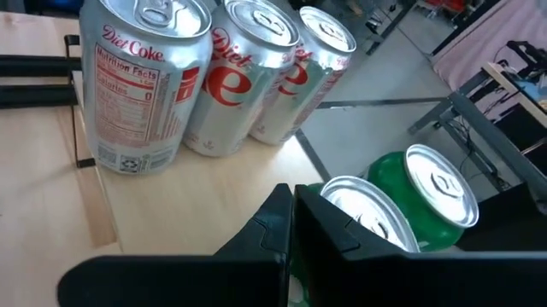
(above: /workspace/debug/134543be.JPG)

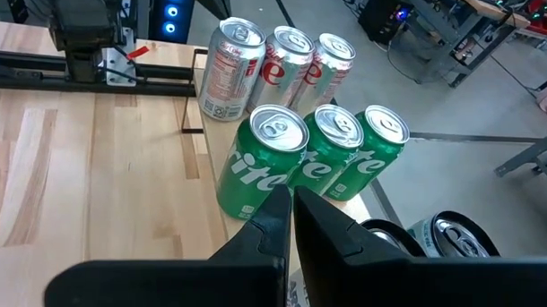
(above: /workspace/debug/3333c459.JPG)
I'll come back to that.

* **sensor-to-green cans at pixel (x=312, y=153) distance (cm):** 28
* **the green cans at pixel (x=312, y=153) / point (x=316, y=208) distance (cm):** 20
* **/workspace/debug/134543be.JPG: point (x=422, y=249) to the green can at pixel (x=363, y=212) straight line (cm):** 6
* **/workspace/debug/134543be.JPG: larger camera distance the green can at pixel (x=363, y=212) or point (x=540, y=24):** point (x=540, y=24)
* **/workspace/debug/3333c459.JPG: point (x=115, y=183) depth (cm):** 45
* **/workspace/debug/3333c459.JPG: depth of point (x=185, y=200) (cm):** 47
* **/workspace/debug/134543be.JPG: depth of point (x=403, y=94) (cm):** 303
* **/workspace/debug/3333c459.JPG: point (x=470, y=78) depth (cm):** 346
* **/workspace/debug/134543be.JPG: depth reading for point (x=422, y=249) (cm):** 15
